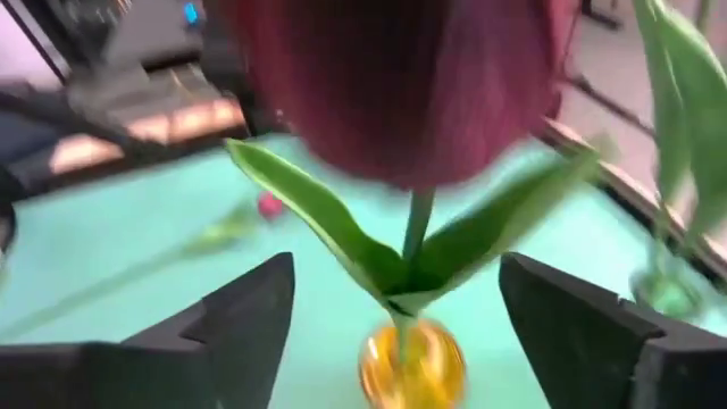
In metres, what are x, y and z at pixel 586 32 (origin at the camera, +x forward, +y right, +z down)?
(2.570, 1.517, -1.210)

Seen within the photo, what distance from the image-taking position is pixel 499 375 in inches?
12.26

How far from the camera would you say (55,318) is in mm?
394

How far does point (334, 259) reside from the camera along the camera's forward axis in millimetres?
410

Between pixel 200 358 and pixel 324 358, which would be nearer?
pixel 200 358

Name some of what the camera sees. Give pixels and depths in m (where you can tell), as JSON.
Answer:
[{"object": "crimson tulip", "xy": [398, 91]}, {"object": "small yellow vase", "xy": [411, 366], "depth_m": 0.235}]

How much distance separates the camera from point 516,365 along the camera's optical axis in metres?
0.316

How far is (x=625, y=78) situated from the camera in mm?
2118

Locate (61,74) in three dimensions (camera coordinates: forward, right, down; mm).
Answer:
(2685, -2269, -956)

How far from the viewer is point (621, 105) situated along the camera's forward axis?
1.954m

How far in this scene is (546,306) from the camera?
8.3 centimetres

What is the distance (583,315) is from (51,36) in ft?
11.800

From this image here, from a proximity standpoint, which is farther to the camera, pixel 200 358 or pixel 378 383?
pixel 378 383

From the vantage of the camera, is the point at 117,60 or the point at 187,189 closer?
the point at 187,189

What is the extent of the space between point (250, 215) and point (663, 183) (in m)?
0.412

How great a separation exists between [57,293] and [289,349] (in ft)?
0.954

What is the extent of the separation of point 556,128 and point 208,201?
1.595 feet

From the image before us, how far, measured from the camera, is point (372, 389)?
240 mm
